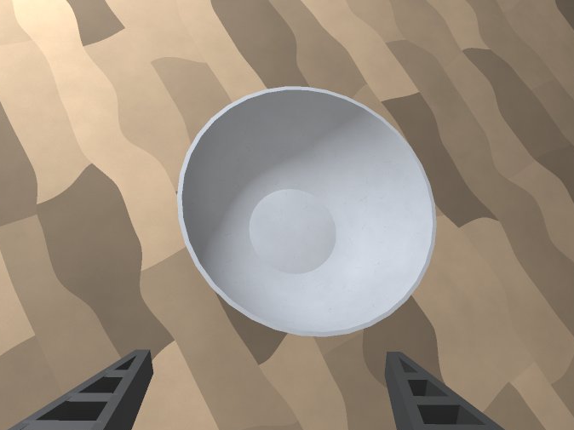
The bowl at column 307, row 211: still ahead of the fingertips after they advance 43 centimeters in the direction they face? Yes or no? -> no
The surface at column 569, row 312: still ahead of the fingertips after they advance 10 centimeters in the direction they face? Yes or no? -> yes
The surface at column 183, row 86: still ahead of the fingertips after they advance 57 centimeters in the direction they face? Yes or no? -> no
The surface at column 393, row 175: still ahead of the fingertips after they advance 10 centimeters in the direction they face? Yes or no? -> yes
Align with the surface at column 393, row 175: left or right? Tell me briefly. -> Right!
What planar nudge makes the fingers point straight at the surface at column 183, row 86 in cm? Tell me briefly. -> 9 centimeters left and 7 centimeters up in the tool frame.
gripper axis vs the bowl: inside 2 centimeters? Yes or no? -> no
